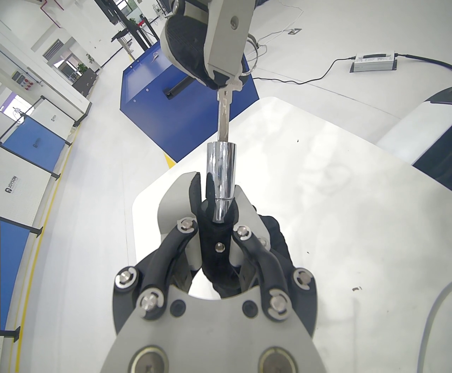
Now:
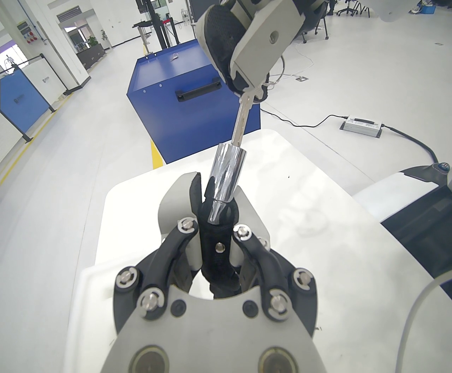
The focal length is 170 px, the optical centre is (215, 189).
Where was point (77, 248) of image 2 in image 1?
[125, 259]
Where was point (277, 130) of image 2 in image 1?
[278, 95]
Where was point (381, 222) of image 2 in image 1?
[413, 164]
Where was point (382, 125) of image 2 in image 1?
[395, 54]
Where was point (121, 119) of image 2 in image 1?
[129, 133]
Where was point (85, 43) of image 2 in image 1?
[76, 72]
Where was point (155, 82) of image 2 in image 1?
[142, 88]
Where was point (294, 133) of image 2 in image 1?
[300, 91]
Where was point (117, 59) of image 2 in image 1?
[109, 76]
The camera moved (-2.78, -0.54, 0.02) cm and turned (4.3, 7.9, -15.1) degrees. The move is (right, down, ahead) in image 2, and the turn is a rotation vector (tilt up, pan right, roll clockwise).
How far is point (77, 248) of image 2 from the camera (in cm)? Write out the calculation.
Match in image 1: (125, 259)
Lens distortion: too large to triangulate
Depth by eye ≈ 118.7 cm
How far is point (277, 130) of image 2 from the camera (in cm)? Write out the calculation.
Match in image 1: (278, 95)
Lens distortion: small
Without the rotation = (278, 95) rotated by (-4.3, -7.9, 15.1) degrees = (270, 130)
Shift in x = 270 − 277 = -7 px, too small to triangulate
Depth by eye ≈ 158.7 cm
